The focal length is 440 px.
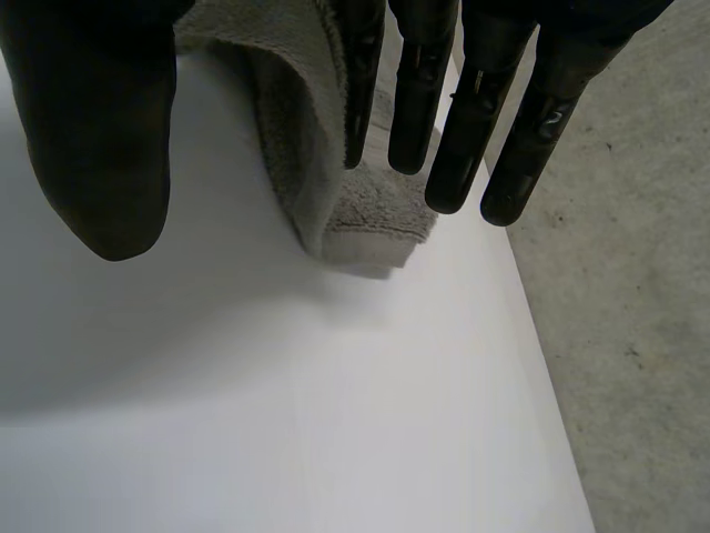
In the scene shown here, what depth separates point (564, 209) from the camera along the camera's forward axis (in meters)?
0.629

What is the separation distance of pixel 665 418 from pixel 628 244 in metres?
0.219

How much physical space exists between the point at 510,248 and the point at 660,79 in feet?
0.978

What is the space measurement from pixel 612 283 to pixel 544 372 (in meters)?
0.152

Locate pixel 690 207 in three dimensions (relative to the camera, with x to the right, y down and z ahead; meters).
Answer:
(0.429, -0.070, 0.547)

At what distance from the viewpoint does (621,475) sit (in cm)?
54.2

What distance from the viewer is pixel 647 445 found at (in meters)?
0.533

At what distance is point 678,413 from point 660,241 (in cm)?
21.3

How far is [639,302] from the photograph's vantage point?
56.0 centimetres

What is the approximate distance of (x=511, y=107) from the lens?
689 millimetres

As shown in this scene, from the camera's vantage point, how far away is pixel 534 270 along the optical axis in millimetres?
638

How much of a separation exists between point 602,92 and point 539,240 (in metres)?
0.230

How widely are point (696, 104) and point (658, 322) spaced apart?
286 mm

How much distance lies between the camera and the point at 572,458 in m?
0.570

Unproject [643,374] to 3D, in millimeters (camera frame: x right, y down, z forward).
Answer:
(370, 141, 546)

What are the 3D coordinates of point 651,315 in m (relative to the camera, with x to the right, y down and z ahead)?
(0.383, 0.068, 0.551)

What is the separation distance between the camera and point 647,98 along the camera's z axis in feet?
1.943

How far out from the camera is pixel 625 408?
1.807 ft
